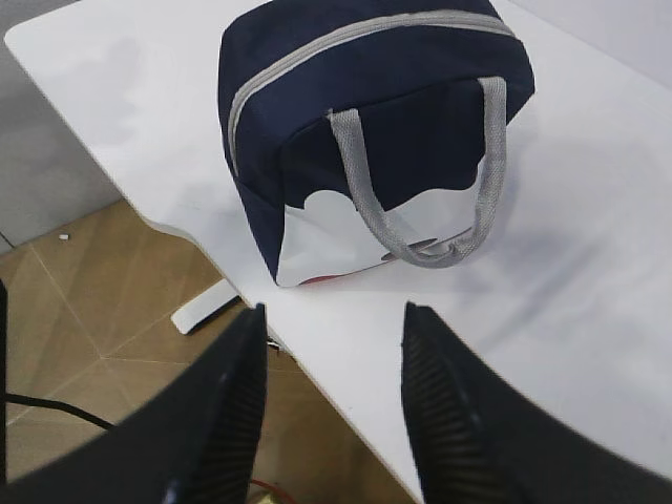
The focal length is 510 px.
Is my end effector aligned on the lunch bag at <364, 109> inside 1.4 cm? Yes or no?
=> No
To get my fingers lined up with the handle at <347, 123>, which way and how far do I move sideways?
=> Right: 1.3 cm
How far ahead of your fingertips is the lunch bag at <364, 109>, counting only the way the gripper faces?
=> 22.3 cm
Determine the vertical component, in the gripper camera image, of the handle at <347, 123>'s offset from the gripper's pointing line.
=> Up: 0.3 cm
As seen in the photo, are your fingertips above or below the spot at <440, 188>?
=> Below
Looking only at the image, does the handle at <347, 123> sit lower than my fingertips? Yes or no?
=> No
